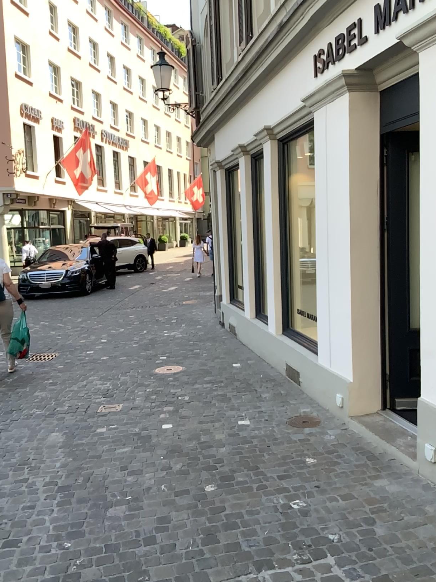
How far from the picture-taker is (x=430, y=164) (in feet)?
10.5

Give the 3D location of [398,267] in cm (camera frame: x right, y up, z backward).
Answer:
(142, 19, -447)

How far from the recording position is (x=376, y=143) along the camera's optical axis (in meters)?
4.28

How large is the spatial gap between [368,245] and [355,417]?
1.34m

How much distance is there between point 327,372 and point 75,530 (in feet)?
8.15

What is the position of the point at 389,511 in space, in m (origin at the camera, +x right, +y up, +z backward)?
(0.93, -1.19, -3.08)

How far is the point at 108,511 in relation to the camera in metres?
3.33

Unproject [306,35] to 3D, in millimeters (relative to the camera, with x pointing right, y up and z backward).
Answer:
(753, 2163, -4816)

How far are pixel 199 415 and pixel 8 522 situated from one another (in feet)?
6.27

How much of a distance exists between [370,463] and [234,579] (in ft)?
4.75

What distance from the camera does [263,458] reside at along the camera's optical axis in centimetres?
392

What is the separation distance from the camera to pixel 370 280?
14.4 feet

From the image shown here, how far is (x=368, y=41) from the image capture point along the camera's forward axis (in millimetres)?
3801

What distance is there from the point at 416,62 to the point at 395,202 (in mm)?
1247

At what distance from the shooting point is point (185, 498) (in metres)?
3.41

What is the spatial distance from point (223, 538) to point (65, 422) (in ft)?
8.04

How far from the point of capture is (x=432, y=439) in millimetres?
3370

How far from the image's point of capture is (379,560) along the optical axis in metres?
2.65
